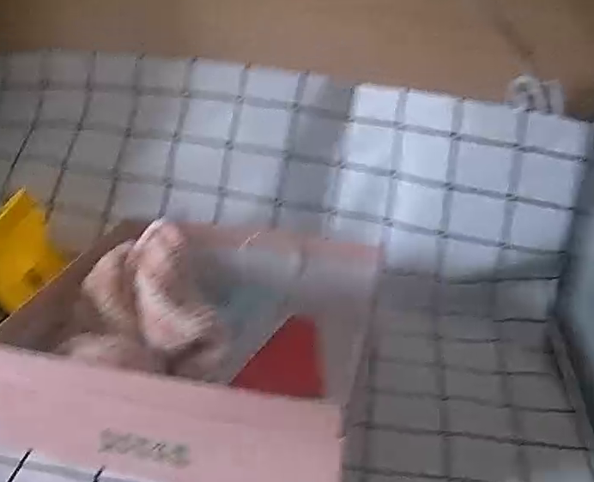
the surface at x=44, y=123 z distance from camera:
57.0cm
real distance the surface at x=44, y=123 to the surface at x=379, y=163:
30.4cm
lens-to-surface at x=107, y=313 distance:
38.8cm
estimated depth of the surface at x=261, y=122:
54.3cm
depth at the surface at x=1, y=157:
57.2cm
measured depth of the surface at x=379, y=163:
53.0cm
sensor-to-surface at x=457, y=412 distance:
38.9cm
